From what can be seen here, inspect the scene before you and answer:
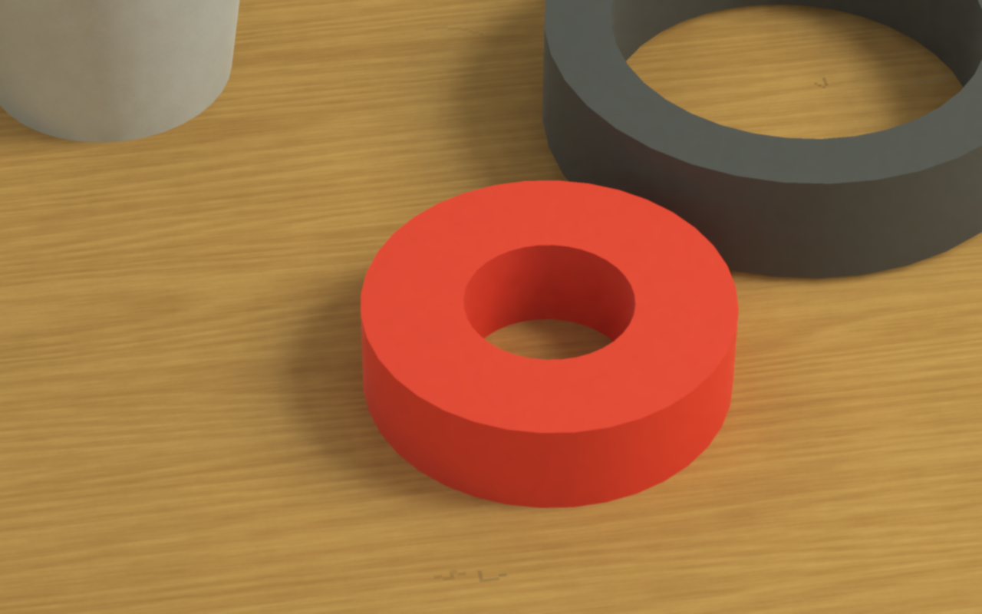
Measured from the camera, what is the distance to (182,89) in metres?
0.659

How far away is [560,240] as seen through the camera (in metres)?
0.610

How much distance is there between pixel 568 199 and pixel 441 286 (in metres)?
0.035

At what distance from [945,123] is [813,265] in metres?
0.038

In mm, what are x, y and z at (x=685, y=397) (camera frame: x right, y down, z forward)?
(35, 16, 579)

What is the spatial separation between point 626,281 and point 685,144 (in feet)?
0.115

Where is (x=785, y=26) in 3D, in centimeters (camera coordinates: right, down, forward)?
(6.3, -6.0, 69.2)

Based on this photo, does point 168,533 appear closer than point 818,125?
Yes

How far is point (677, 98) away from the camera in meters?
0.673

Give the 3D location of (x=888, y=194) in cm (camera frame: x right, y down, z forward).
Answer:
(7.6, -2.2, 61.8)

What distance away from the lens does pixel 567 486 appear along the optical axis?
581mm

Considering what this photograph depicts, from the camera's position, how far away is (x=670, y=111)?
0.630m

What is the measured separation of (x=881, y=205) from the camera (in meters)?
0.619

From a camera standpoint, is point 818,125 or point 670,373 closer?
point 670,373

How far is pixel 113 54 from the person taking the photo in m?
0.643

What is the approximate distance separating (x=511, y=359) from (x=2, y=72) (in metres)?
0.138

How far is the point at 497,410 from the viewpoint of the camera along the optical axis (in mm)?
575

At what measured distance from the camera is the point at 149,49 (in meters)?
0.645

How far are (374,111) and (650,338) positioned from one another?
107 millimetres

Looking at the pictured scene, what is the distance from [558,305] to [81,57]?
0.359 ft

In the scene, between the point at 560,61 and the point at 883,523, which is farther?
the point at 560,61
